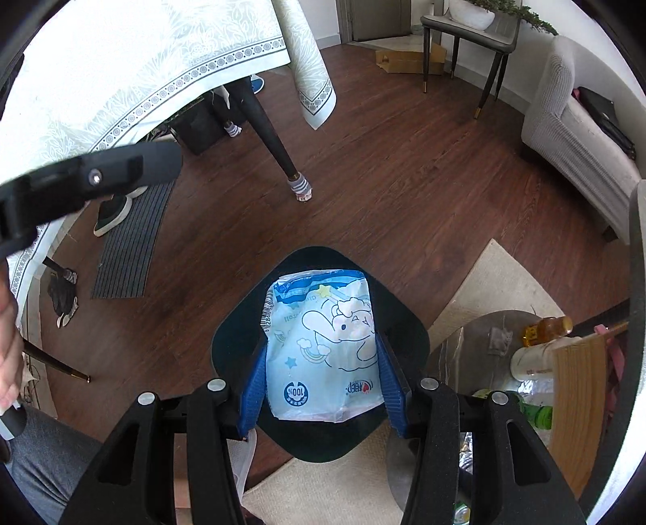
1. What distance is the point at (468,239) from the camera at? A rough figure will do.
The point at (468,239) sits about 60 centimetres away.
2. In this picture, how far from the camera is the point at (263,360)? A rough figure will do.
The depth is 10 centimetres.
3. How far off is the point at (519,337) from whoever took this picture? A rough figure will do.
It's roughly 36 centimetres from the lens.
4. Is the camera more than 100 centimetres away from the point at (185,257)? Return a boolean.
false
